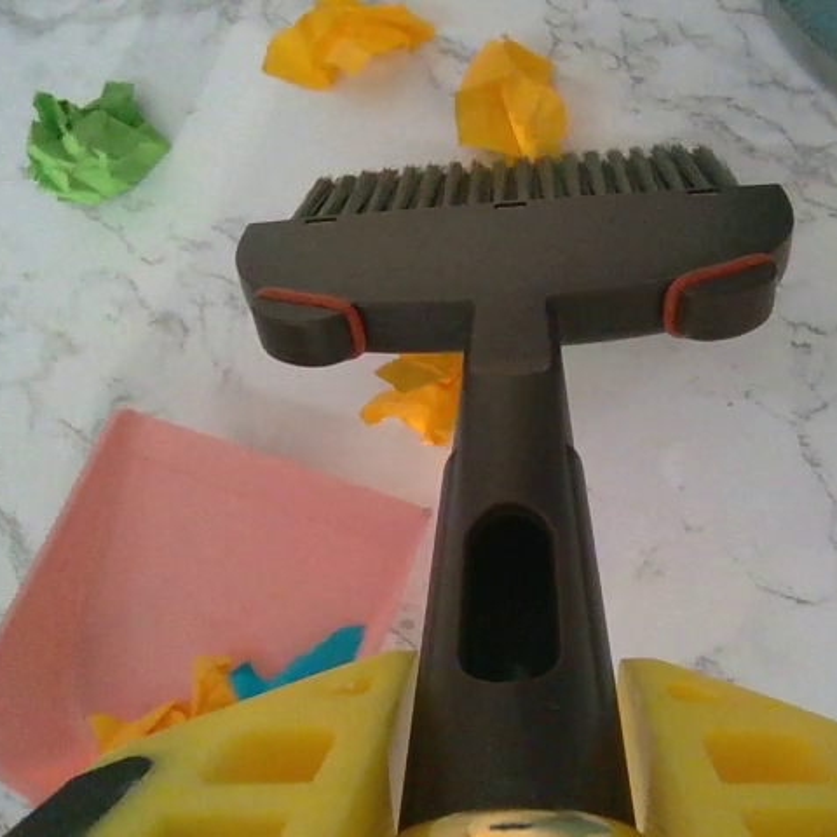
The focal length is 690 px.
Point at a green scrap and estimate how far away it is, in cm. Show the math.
Pixel: (93, 145)
Edges: (90, 101), (104, 199)
Size in pixels = sqrt((104 - 90)^2 + (199 - 101)^2) = 99 px
Actual size: about 4.5 cm
Depth = focal length * actual size / size in pixels = 690 * 4.5 / 99 = 31.4 cm
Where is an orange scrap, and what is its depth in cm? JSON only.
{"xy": [419, 398], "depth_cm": 25.4}
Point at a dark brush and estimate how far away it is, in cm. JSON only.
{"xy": [518, 299], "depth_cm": 14.5}
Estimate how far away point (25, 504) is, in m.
0.33
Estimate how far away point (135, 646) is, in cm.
28.5
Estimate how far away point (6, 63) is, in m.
0.38
